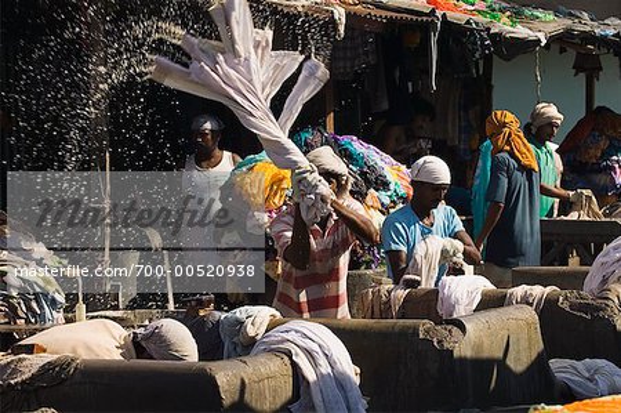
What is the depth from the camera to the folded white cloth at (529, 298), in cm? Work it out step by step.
Edges: (504, 305), (560, 289)
Actual span parallel to the image plane ≈ 30.9 cm
Span in pixels = √((560 - 504)² + (305 - 289)²) = 58 px
Focal length ≈ 1950 px
Depth = focal length × actual span / span in pixels = 1950 × 30.9 / 58 = 1038.9 cm
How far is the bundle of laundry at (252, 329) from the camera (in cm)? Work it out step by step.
Edges: (221, 317), (281, 317)
Actual span parallel to the image plane ≈ 27.6 cm
Span in pixels = 281 - 221 = 60 px
Depth = focal length × actual span / span in pixels = 1950 × 27.6 / 60 = 897.0 cm
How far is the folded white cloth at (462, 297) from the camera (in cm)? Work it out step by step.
Edges: (437, 288), (496, 289)
Actual span parallel to the image plane ≈ 31.6 cm
Span in pixels = √((496 - 437)² + (289 - 288)²) = 59 px
Depth = focal length × actual span / span in pixels = 1950 × 31.6 / 59 = 1044.4 cm
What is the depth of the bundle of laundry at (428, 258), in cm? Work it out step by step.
Edges: (407, 265), (464, 265)
Actual span parallel to the image plane ≈ 31.4 cm
Span in pixels = 464 - 407 = 57 px
Depth = focal length × actual span / span in pixels = 1950 × 31.4 / 57 = 1074.2 cm
